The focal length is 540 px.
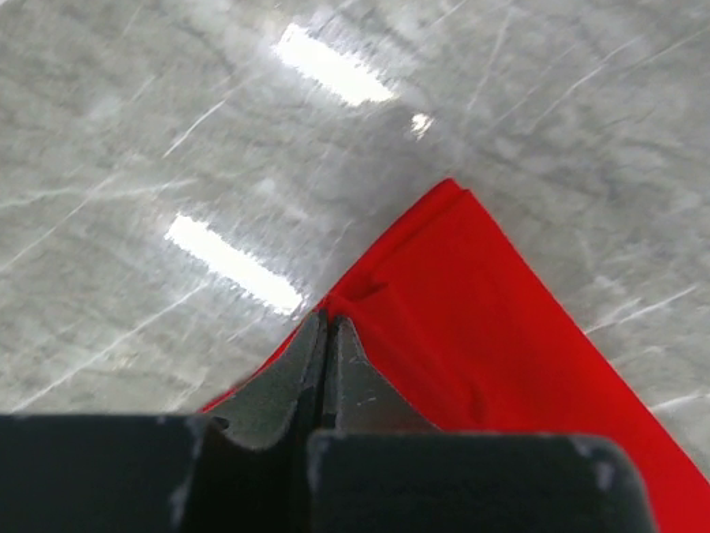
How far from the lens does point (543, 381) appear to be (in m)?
0.215

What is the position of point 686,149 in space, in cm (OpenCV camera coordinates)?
(12.3, -4.3, 19.5)

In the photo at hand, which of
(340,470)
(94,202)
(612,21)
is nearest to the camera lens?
(340,470)

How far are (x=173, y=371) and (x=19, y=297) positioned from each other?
0.070m

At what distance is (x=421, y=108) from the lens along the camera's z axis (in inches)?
7.68

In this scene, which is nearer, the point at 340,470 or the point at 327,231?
the point at 340,470

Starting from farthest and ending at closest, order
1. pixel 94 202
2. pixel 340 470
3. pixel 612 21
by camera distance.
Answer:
1. pixel 94 202
2. pixel 612 21
3. pixel 340 470

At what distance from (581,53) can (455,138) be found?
0.173ft

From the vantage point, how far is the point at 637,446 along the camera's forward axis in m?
0.221

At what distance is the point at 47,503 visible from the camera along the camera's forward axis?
0.031 meters

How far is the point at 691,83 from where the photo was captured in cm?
19.0

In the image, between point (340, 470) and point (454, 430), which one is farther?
point (454, 430)

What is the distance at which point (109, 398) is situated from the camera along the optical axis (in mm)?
228

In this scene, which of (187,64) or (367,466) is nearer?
(367,466)

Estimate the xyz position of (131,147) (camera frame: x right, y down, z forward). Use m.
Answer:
(-0.085, -0.045, 0.202)

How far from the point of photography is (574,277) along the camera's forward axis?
20.8cm

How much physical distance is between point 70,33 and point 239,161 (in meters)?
0.076

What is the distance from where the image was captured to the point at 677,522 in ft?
0.746

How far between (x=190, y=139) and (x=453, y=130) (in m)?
0.099

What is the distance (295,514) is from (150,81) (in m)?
0.180

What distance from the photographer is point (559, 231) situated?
0.204 metres

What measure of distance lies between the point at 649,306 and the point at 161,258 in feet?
0.639

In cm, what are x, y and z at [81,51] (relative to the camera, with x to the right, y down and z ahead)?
(-10.1, -7.9, 19.4)
